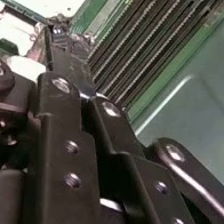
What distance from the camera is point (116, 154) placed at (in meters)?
0.11

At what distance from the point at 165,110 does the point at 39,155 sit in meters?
0.17

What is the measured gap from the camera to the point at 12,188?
3.33 inches

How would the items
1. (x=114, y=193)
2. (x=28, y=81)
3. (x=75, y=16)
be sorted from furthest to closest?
(x=75, y=16) > (x=28, y=81) > (x=114, y=193)

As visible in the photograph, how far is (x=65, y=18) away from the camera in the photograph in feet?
0.72

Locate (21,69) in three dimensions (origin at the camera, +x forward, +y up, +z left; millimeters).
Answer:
(134, 13, 27)

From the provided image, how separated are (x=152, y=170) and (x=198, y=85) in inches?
5.59

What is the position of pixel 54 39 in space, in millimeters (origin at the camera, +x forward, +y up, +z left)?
(158, 26, 20)

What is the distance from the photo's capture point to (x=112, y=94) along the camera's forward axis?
0.831 feet

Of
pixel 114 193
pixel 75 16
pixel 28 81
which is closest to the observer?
pixel 114 193

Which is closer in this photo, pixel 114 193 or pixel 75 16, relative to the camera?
pixel 114 193

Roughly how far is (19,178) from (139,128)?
182 millimetres

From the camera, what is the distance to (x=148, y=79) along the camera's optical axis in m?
0.25

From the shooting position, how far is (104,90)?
25.1 cm

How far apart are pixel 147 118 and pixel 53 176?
7.20 inches

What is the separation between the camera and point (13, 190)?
0.277 ft

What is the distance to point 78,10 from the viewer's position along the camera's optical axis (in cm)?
22.1

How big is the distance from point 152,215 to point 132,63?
0.529 ft

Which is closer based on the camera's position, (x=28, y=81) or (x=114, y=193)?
(x=114, y=193)

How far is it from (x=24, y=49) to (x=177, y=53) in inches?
3.20

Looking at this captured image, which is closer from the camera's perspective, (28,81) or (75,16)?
(28,81)

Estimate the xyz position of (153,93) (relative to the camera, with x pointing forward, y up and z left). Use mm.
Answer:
(259, 11, -22)

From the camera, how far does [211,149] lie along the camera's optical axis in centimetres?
21.5
